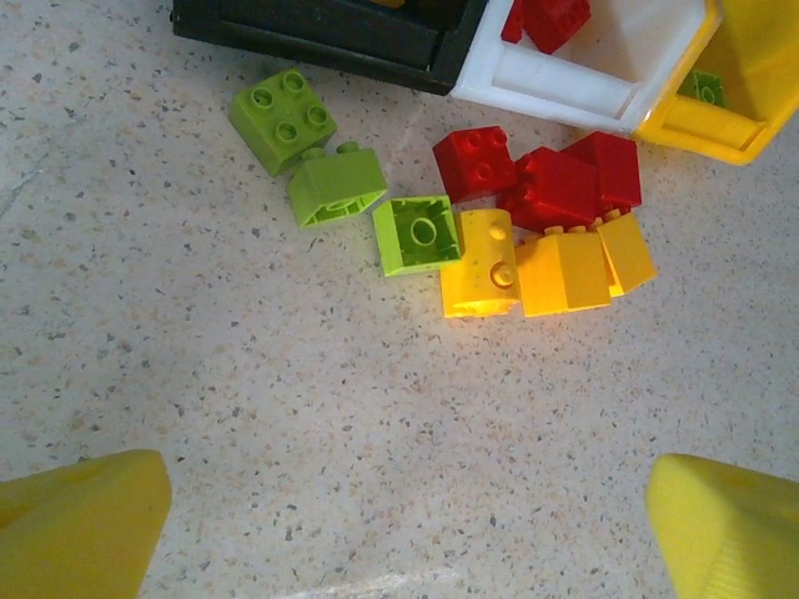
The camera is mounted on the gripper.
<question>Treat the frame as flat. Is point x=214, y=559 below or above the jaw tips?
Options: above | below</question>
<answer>below</answer>
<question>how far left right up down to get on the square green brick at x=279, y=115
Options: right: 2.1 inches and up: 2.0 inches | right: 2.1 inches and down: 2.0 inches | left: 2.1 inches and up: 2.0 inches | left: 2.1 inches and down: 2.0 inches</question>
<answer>left: 2.1 inches and up: 2.0 inches</answer>
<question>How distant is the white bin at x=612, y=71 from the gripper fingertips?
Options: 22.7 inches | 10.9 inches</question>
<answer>10.9 inches</answer>
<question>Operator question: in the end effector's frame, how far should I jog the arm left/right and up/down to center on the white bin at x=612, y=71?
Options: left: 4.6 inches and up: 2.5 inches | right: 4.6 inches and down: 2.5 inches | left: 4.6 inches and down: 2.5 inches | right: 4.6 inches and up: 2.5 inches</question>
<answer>right: 4.6 inches and up: 2.5 inches</answer>
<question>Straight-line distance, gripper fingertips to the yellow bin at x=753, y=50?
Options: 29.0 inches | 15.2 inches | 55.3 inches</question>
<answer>15.2 inches</answer>
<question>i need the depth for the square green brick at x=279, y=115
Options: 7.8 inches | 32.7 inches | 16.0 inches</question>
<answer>7.8 inches</answer>
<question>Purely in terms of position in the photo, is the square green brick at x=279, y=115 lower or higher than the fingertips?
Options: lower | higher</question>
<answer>higher</answer>
